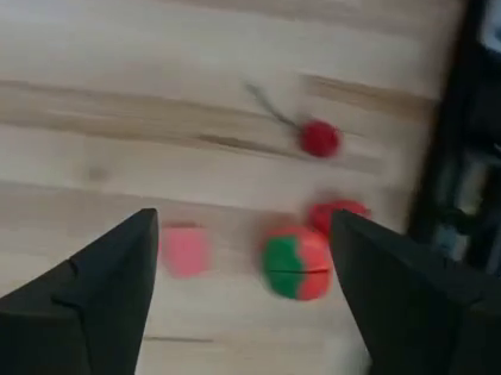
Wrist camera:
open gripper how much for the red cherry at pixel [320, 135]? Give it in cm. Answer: 2.4 cm
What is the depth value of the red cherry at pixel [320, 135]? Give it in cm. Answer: 23.5 cm
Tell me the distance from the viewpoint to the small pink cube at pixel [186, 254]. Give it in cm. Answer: 23.9 cm
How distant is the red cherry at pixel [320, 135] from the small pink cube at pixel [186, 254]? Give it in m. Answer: 0.110 m
